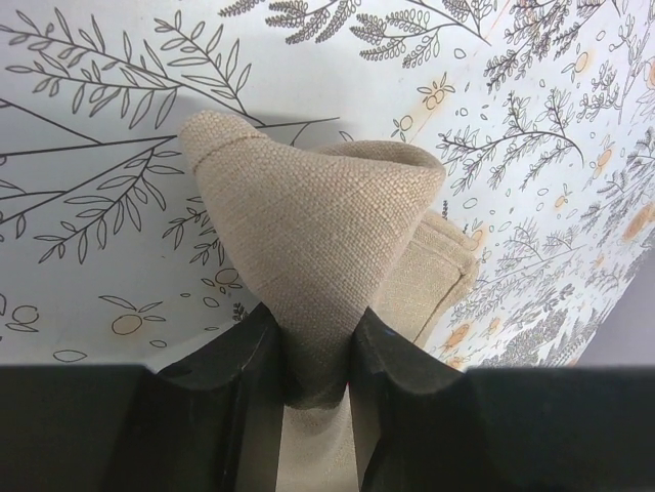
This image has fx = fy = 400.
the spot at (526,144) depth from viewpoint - 19.5 centimetres.
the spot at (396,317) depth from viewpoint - 20.7 centimetres.
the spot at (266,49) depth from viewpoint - 10.5 centimetres.
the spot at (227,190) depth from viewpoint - 9.5 centimetres.
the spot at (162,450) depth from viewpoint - 4.0 centimetres.
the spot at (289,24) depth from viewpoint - 10.4 centimetres.
